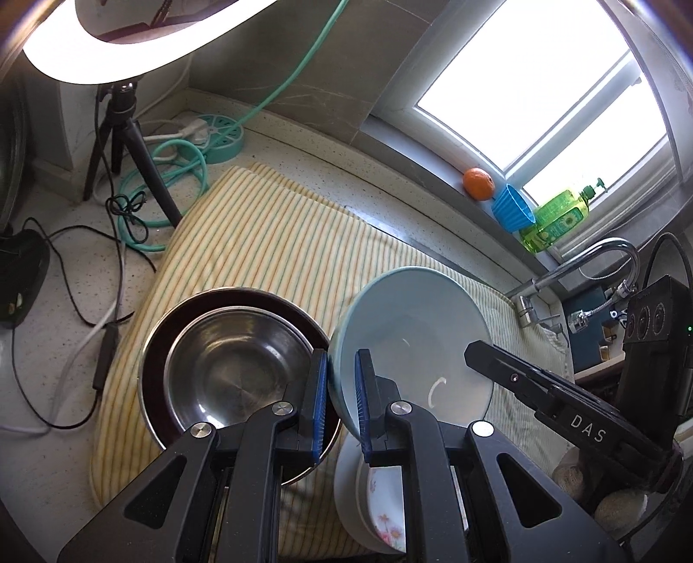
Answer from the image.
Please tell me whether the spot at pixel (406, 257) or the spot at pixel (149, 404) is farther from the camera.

the spot at pixel (406, 257)

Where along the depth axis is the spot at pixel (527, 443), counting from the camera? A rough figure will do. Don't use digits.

thirty-four centimetres

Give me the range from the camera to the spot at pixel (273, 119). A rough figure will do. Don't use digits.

forty centimetres

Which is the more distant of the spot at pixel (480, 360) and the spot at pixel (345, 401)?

the spot at pixel (480, 360)

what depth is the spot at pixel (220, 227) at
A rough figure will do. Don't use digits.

twenty-seven centimetres

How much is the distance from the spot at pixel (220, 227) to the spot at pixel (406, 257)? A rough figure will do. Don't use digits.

twenty-six centimetres

